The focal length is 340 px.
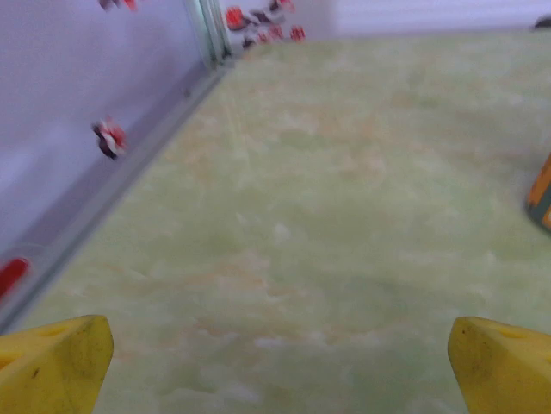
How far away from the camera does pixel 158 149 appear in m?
0.318

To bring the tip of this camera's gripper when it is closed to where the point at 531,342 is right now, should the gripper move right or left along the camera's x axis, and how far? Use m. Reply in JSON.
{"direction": "right", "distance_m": 0.055}

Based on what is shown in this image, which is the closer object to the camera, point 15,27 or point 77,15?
point 15,27

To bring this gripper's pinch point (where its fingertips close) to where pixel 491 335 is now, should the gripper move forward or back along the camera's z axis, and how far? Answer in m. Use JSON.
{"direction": "back", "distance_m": 0.018}

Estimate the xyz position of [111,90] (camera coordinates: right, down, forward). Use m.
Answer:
(-0.172, -0.121, 0.351)

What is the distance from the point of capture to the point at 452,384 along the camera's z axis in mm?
139

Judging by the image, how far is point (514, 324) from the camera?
15.2 cm

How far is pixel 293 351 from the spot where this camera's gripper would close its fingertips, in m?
0.075

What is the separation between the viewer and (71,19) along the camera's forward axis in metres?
0.301

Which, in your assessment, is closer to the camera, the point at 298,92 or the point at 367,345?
the point at 367,345

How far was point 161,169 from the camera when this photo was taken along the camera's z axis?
0.918 ft

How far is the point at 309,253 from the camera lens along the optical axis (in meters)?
0.197

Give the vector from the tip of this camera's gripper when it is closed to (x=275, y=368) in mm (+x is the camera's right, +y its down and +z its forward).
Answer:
(-1, 45, 60)

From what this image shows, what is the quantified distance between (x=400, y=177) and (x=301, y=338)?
0.129 m

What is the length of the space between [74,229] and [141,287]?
0.112m

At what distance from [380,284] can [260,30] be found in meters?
0.419

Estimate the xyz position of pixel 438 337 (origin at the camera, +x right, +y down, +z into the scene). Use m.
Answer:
(0.074, 0.060, 0.153)

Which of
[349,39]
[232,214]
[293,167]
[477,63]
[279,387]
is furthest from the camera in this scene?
[349,39]

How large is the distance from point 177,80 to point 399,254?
1.250 ft

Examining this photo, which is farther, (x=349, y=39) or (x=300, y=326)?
(x=349, y=39)

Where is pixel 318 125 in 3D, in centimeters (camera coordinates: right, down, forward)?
(3.6, -6.9, 29.0)

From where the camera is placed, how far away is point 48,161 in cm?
29.7

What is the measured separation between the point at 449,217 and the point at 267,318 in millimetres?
122

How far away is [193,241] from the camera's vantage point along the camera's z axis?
0.218m

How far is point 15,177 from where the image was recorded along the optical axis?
27.2cm

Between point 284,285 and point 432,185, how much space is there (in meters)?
0.118

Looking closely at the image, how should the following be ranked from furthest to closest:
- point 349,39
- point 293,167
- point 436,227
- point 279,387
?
1. point 349,39
2. point 293,167
3. point 436,227
4. point 279,387
